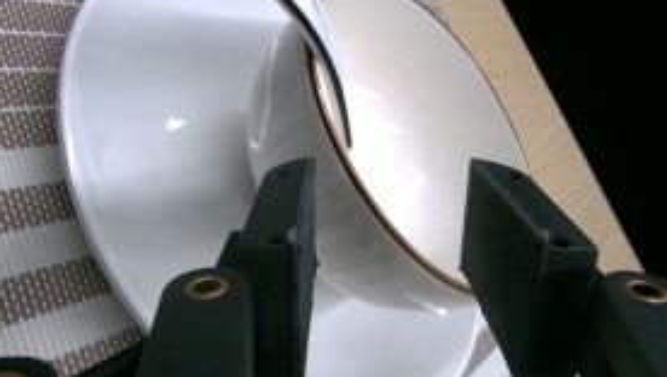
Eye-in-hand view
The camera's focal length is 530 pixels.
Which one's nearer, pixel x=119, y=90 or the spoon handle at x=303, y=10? Pretty sure it's the spoon handle at x=303, y=10.
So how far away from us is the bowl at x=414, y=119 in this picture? About 8.4 inches.
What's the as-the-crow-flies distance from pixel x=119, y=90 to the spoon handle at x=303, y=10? About 3.0 inches, straight-line.
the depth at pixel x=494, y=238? It's about 3.5 inches away.
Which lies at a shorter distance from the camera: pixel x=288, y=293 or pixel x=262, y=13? The nearer one is pixel x=288, y=293.
